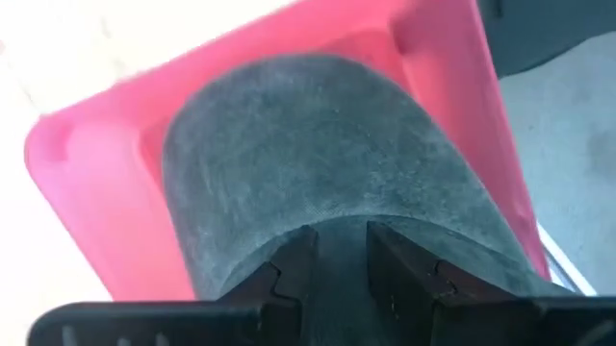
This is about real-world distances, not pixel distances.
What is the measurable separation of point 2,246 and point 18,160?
0.06 m

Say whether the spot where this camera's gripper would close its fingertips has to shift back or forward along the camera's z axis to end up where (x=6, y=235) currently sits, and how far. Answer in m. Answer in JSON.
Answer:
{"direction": "forward", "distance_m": 0.085}

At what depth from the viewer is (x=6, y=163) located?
185 millimetres

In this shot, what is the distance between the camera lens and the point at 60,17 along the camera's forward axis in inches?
6.61

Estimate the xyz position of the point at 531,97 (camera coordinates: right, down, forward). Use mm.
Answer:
(612, -217, 852)

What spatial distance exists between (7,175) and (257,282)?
0.21m

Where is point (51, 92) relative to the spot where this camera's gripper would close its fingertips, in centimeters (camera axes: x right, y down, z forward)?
(-15.9, -6.7, 6.7)

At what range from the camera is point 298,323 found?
6.0 cm

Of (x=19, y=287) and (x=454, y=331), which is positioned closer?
(x=454, y=331)

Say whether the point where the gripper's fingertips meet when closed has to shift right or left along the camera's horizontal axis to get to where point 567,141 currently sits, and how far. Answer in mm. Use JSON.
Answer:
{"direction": "right", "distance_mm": 728}

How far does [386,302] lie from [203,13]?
17.1cm

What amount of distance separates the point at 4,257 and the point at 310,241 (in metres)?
0.23

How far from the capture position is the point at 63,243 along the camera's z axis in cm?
19.8

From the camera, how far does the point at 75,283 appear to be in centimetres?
20.5

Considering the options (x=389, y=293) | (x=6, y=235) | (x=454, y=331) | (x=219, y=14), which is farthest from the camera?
(x=6, y=235)

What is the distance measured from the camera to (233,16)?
6.78 inches

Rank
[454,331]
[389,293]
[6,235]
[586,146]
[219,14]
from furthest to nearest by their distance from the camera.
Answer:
[586,146] → [6,235] → [219,14] → [389,293] → [454,331]

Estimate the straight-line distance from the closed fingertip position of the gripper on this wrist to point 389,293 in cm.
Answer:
3.2

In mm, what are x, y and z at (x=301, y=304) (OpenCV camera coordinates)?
(-2, 26, 63)

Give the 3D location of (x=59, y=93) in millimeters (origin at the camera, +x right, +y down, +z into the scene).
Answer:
(-144, -47, 177)

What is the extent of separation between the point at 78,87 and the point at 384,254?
7.60 inches

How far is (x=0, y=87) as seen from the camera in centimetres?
17.5

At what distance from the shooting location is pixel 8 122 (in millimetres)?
179

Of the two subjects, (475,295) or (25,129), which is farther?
(25,129)

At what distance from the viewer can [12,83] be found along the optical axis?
0.572 feet

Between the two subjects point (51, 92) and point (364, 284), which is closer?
point (364, 284)

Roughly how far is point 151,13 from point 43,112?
8.6 centimetres
